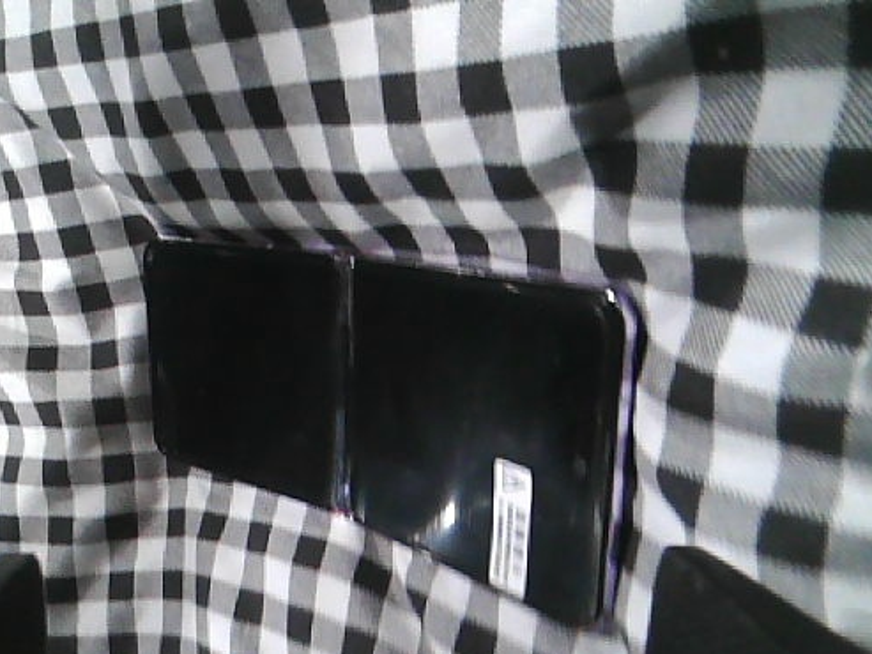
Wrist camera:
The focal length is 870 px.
* **the phone approach depth from the jaw tips (m):** 0.113
* **lateral gap from the fingertips to the phone (m; use signs: + is right):** +0.009
